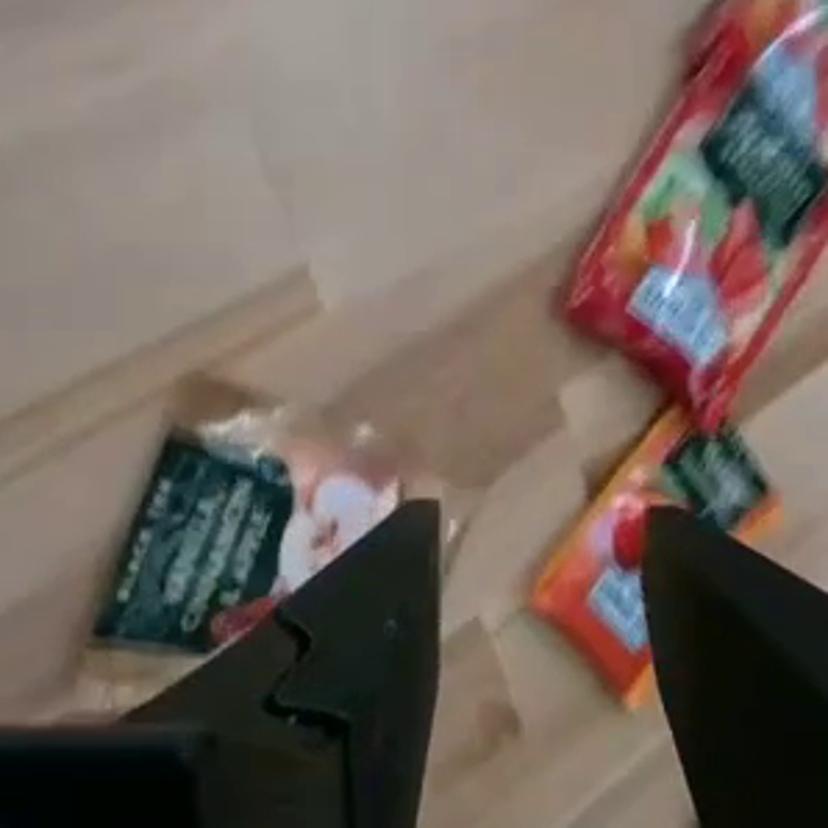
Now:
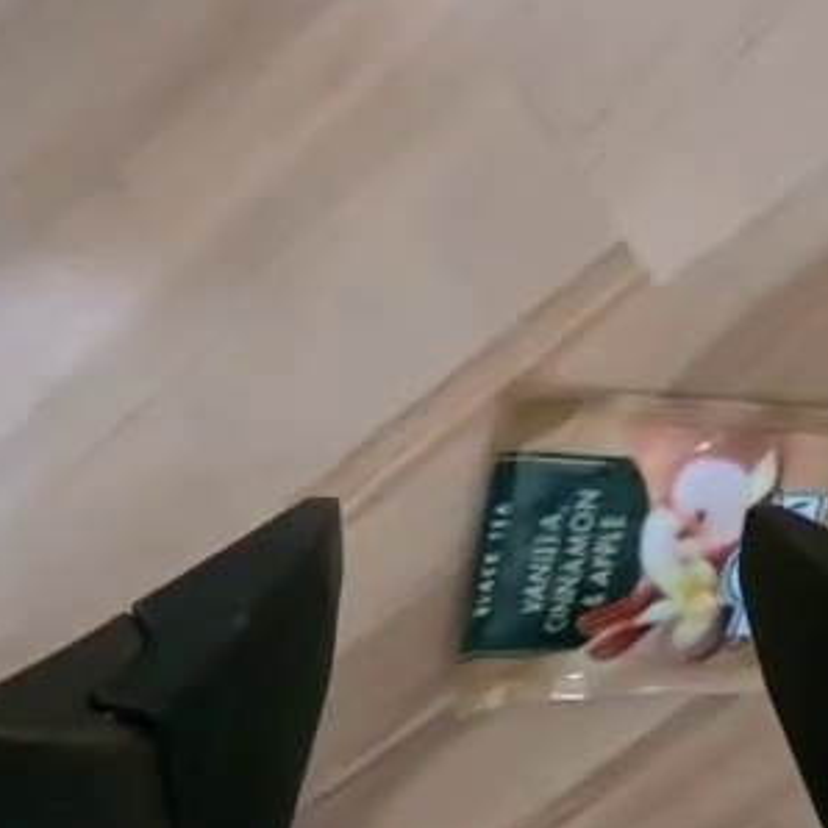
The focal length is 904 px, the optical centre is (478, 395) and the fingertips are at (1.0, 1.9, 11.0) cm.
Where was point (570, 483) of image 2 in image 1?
[230, 473]
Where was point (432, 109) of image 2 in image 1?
[182, 116]
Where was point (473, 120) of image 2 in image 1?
[212, 135]
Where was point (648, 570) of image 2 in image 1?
[284, 573]
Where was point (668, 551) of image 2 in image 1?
[303, 556]
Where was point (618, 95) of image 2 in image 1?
[323, 149]
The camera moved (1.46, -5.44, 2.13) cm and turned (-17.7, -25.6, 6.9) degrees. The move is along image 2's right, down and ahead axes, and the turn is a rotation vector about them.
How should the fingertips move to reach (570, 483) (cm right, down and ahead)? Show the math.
In image 1: (230, 473)
Lens distortion: small
With the camera's turn undone = (230, 473) rotated by (17.7, 25.6, -6.9) degrees = (637, 192)
Parallax in y = 192 - 483 = -291 px
Pixels from centre = 192 - 395 = -203 px
Depth = (focal length × move down - pixels from centre × move ahead) / parallax = (904 × (-5.44) - (-203) × 2.13) / (-291) = (-4917.76 - (-432.39)) / (-291) = -4485.37 / (-291) = 15.4 cm
Right of the camera = (x - centre x) × depth / focal length = (570 - 478) × 15.4 / 904 = 1.6 cm
Down from the camera = (y - centre y) × depth / focal length = (483 - 395) × 15.4 / 904 = 1.5 cm
From the fingertips = (right, down, depth) - fingertips = (1.6, 1.5, 15.4) - (1.0, 1.9, 11.0) = (0.6, -0.4, 4.4) cm
Between the fingers? no
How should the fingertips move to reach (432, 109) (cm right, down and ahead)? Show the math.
In image 1: (182, 116)
Lens distortion: small
With the camera's turn undone = (182, 116) rotated by (17.7, 25.6, -6.9) degrees = (534, -192)
Parallax in y = -192 - 109 = -301 px
Pixels from centre = -192 - 395 = -587 px
Depth = (focal length × move down - pixels from centre × move ahead) / parallax = (904 × (-5.44) - (-587) × 2.13) / (-301) = (-4917.76 - (-1250.31)) / (-301) = -3667.45 / (-301) = 12.2 cm
Right of the camera = (x - centre x) × depth / focal length = (432 - 478) × 12.2 / 904 = -0.6 cm
Down from the camera = (y - centre y) × depth / focal length = (109 - 395) × 12.2 / 904 = -3.9 cm
From the fingertips = (right, down, depth) - fingertips = (-0.6, -3.9, 12.2) - (1.0, 1.9, 11.0) = (-1.6, -5.8, 1.2) cm
Between the fingers? no
